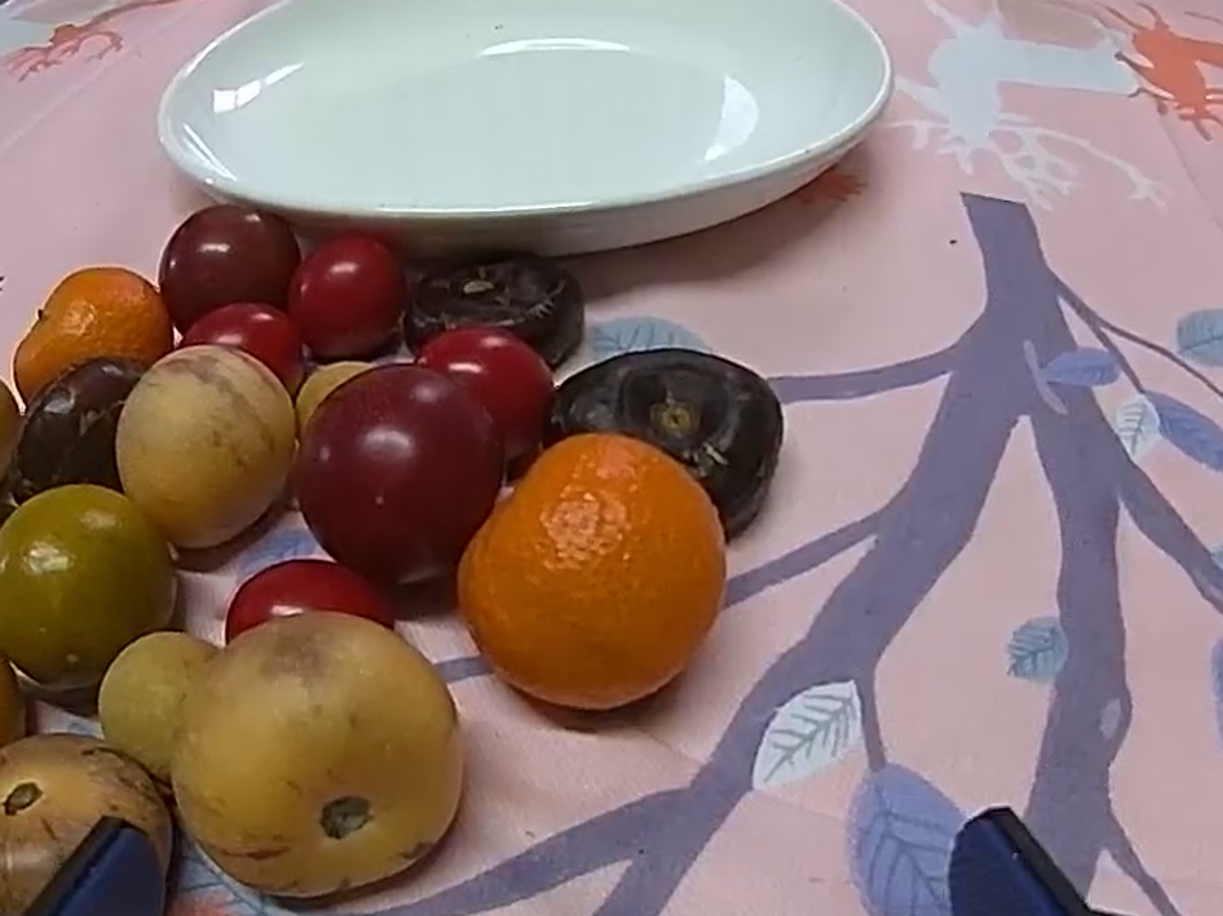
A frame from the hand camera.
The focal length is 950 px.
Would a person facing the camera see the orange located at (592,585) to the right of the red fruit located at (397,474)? No.
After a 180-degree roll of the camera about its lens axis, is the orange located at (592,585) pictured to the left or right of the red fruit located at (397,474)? Left.
